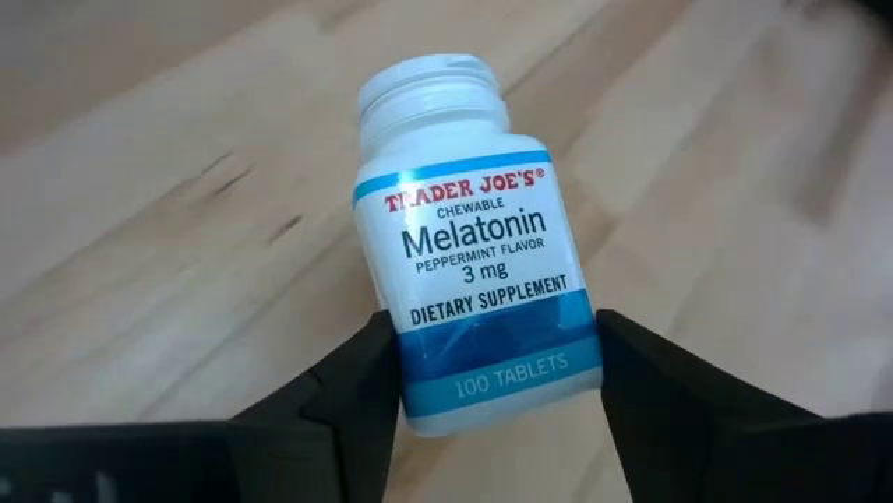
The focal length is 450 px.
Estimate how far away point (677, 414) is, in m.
0.069
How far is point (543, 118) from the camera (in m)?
0.213
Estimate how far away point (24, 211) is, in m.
0.146
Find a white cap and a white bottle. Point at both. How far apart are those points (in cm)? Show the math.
White cap: pixel (438, 83), depth ≈ 10.7 cm
White bottle: pixel (461, 215), depth ≈ 9.8 cm
Offset in the image plane ≈ 3.3 cm
Depth offset = 10.7 - 9.8 = 0.9 cm
Total distance = √(offset in the image plane² + depth offset²) = √(3.3² + 0.9²) = 3.4 cm
